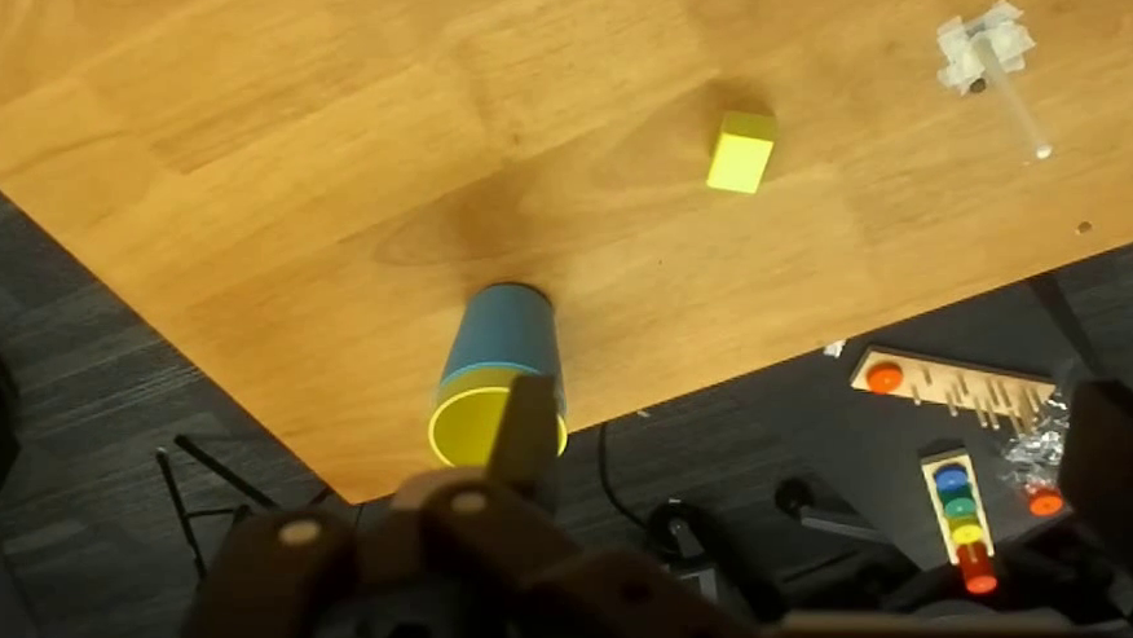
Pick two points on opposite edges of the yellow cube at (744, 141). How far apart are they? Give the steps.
Real size ≈ 4.2 cm
Endpoints: (732, 190), (752, 114)
Size in pixels = √((752 − 732)² + (190 − 114)²) = 79 px
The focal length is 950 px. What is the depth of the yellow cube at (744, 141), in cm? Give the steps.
Depth = focal length × real size / size in pixels = 950 × 4.2 / 79 = 50.5 cm
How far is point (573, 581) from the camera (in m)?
0.092
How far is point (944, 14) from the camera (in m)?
0.489
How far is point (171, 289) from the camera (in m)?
0.599
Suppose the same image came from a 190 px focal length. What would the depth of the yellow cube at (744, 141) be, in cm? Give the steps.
Depth = focal length × real size / size in pixels = 190 × 4.2 / 79 = 10.1 cm
